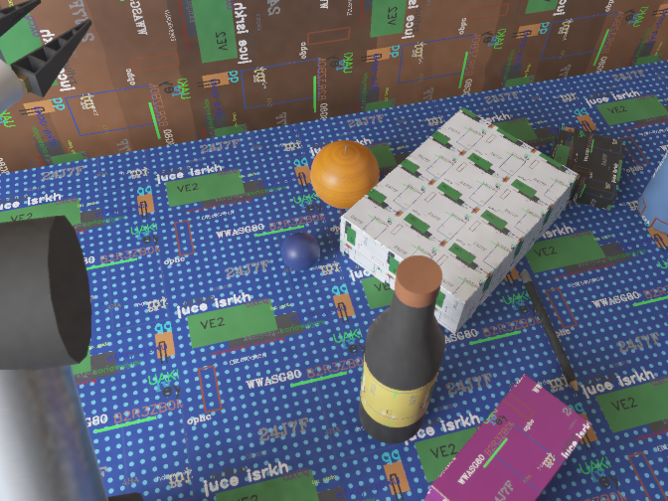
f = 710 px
[INFO] farther item, the spot at (537,208) vs the spot at (470,499): the spot at (537,208)
[INFO] 3D dist the box seen at (590,164) to the spot at (506,151): 109 mm
[INFO] the ball seen at (300,250) → the spot at (537,208) length: 241 mm
[INFO] depth of the ball seen at (300,250): 704 mm
[INFO] shallower of the spot at (245,411) and the box seen at (590,164): the spot at (245,411)
